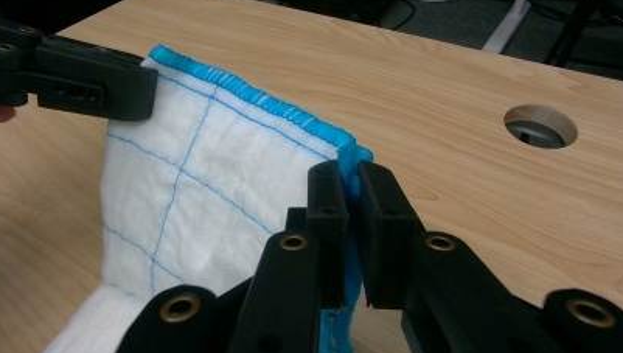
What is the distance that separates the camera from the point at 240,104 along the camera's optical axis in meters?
0.123

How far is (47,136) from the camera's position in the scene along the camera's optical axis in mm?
302

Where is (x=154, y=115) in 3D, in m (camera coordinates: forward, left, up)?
(0.139, 0.065, 0.025)

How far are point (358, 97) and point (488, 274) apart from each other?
0.250m

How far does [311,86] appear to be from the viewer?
312 millimetres

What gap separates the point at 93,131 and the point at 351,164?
29.0 centimetres

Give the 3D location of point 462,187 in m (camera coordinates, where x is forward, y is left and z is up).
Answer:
(0.225, -0.101, -0.007)

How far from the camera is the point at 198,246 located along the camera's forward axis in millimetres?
126

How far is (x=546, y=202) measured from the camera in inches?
8.34

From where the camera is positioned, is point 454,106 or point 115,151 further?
point 454,106

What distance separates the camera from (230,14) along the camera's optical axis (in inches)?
16.64

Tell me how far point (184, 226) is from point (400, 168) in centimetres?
15.9

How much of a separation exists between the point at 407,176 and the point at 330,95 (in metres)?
0.109

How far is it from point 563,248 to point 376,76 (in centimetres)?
19.8

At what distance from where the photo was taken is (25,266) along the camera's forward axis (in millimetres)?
218

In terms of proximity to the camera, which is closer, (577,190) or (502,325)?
(502,325)

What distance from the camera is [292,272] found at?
0.202 ft

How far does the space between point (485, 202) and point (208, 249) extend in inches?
6.95

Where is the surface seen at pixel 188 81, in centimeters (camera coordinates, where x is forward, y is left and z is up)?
(13.4, 4.9, 3.8)

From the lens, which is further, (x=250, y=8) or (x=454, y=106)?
(x=250, y=8)

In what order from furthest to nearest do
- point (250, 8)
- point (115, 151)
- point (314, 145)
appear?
point (250, 8)
point (115, 151)
point (314, 145)

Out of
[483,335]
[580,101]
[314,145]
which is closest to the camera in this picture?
[483,335]

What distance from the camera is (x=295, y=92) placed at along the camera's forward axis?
30.7 cm
